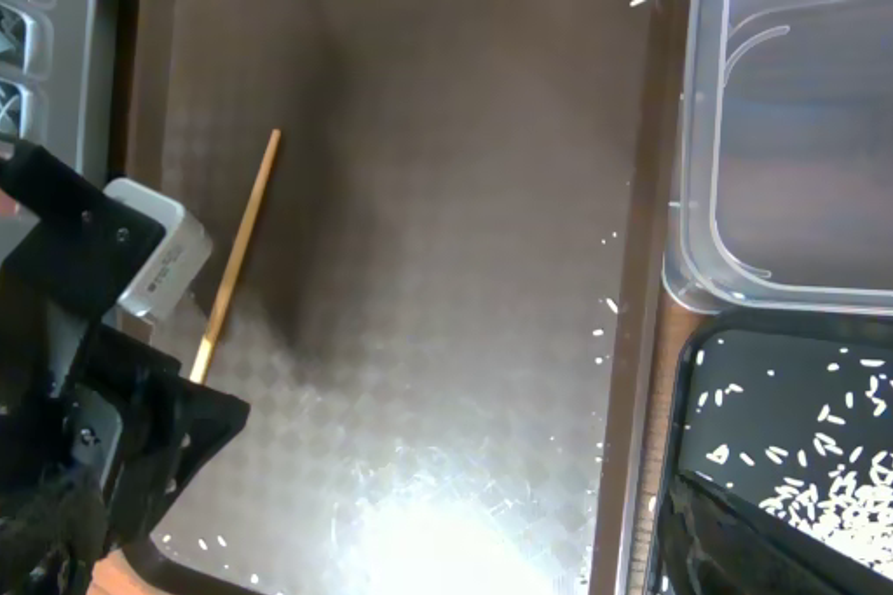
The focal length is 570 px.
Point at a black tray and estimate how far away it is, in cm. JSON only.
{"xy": [771, 349], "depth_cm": 22.7}
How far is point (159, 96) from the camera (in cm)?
35.2
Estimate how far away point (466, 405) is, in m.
0.278
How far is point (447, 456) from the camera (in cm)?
28.3
